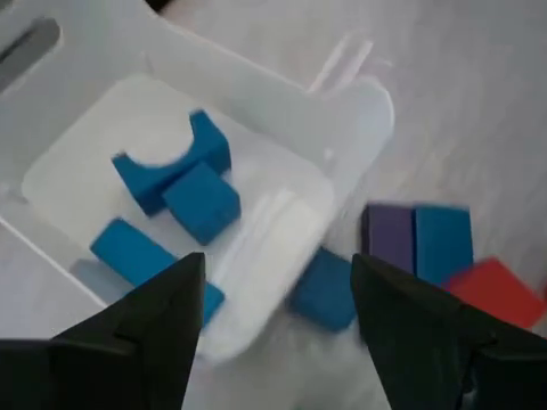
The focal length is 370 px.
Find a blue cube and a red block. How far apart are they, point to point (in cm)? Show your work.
Blue cube: at (202, 198), depth ≈ 19.4 cm
Red block: at (488, 288), depth ≈ 15.8 cm
Gap across the image ≈ 13.3 cm
Depth gap = 19.4 − 15.8 = 3.6 cm
Straight-line distance = √(gap across the image² + depth gap²) = √(13.3² + 3.6²) = 13.8 cm
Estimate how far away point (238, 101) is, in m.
0.233
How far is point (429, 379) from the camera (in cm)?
6.9
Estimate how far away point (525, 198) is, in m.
0.218
